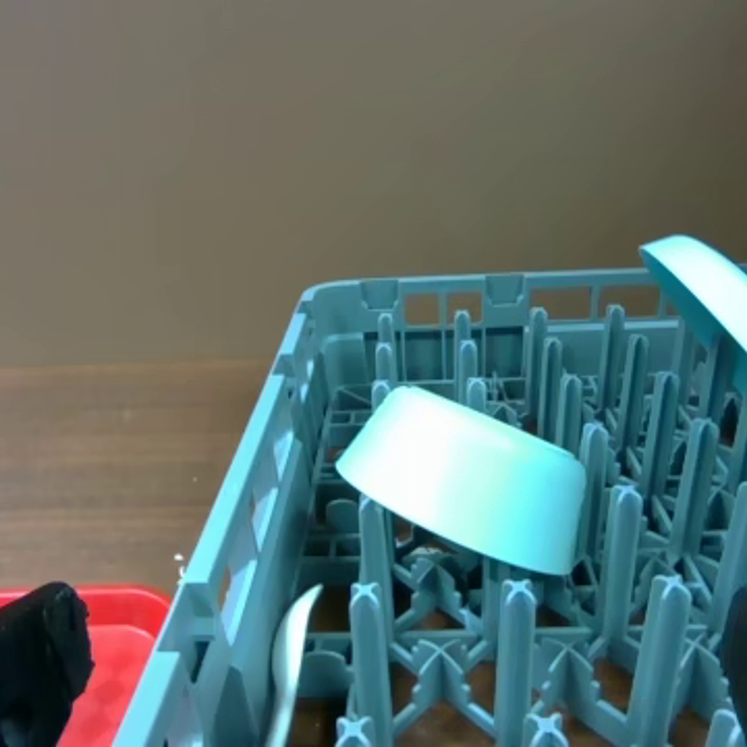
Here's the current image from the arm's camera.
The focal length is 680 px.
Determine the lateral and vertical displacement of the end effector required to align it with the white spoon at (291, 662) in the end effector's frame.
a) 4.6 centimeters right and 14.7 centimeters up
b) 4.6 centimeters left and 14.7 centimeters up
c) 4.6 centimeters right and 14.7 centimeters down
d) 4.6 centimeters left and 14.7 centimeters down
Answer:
d
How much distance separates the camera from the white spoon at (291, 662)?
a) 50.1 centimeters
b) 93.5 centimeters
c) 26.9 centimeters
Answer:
c
